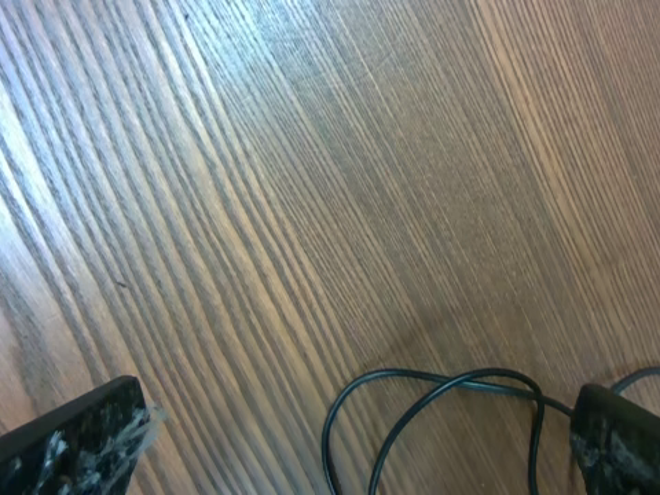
- If you stretched a string from the point at (402, 85) straight to the point at (513, 289), how long would it be (inches)?
- 4.5 in
- At what distance from the camera does the point at (209, 151) appear (inches)?
- 7.9 in
- Please tell me the depth of the point at (513, 289) as seen from the camera. [inches]
- 8.6 in
- Any idea how far the point at (359, 297) is from the point at (611, 117) (inches)?
- 6.2 in
- What's the distance to the point at (359, 297) from the camera position (inches)?
- 8.3 in
- i need the depth for the point at (611, 117)
[inches]
- 8.4 in
- distance from camera to the point at (285, 389) (inches)?
- 8.4 in
- Work out how far the point at (446, 74) is from the camera's viewpoint. [inches]
- 8.1 in
